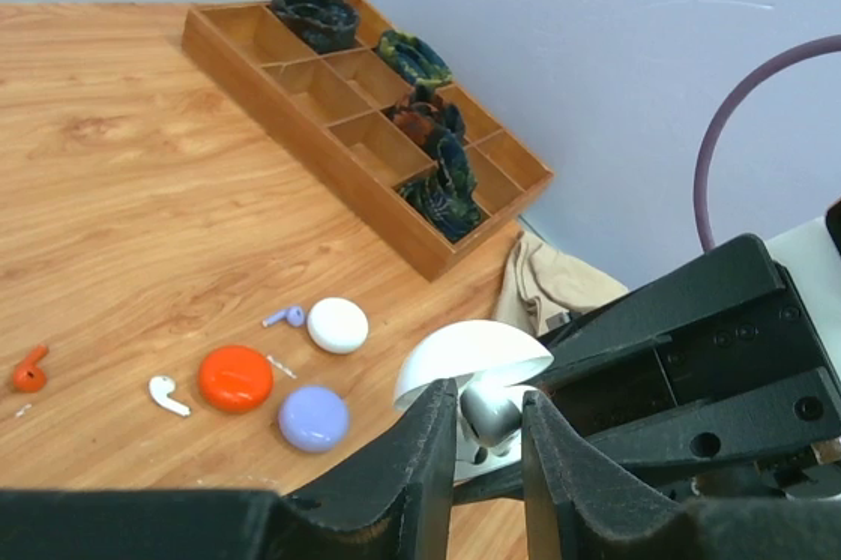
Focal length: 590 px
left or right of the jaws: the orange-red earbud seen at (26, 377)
left
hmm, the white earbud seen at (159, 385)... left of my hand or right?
left
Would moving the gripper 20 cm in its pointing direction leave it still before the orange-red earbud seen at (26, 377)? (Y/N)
N
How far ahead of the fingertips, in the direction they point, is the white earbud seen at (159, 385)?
5.1 in
